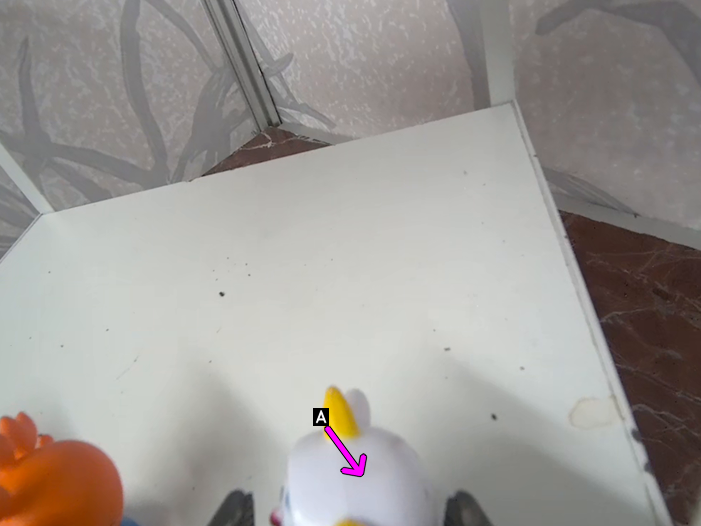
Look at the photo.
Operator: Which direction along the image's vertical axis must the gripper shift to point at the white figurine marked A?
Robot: Up
